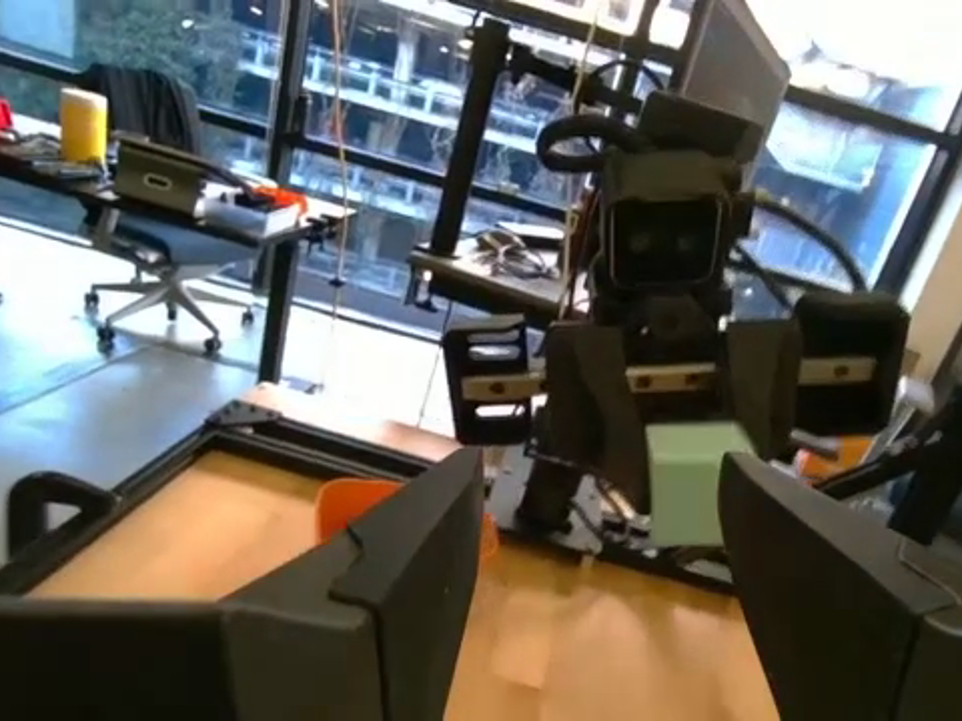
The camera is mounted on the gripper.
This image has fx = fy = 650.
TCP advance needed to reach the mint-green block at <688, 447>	0.081 m
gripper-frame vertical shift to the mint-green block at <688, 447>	0.035 m down
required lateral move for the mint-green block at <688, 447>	Right
